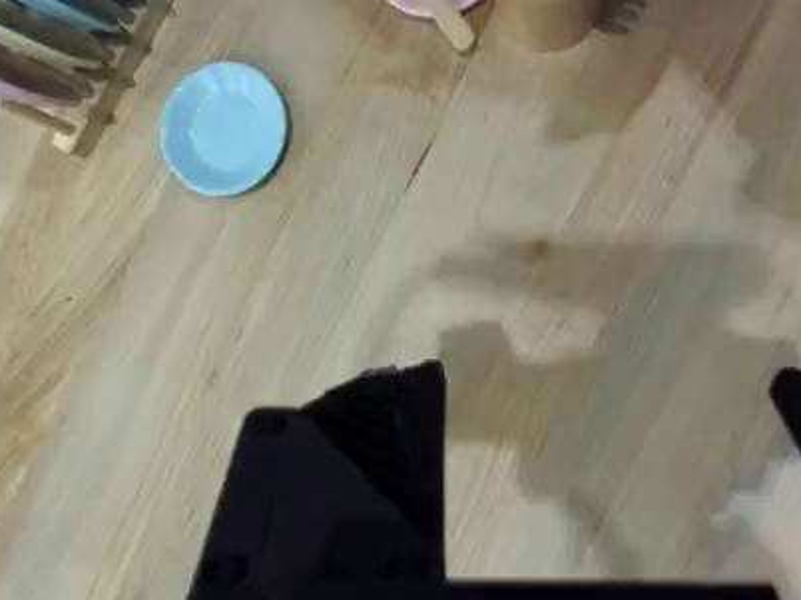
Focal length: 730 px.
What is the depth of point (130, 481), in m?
0.440
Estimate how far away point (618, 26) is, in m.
0.399
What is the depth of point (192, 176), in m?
0.428
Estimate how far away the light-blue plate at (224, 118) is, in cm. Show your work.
Real span ≈ 7.7 cm
Edges: (224, 62), (224, 194)
Span in the image = 194 - 62 = 132 px
Depth = focal length * real span / span in the image = 730 * 7.7 / 132 = 42.6 cm
